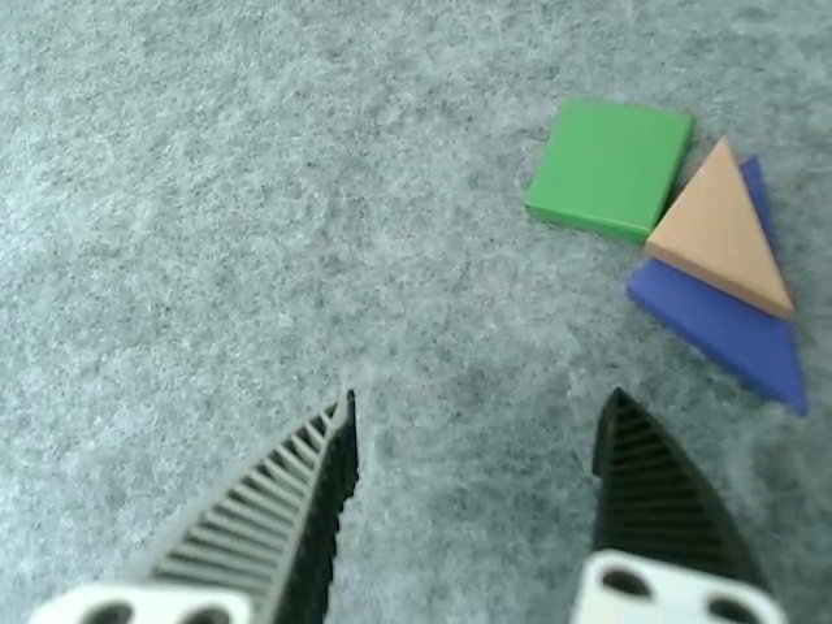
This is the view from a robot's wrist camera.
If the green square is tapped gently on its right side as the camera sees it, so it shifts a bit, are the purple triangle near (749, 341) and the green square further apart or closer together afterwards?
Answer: further apart
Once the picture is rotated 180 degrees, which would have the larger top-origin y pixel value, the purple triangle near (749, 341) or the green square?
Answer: the green square
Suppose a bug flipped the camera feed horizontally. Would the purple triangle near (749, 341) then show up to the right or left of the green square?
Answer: left
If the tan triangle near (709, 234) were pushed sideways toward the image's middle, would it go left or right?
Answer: left
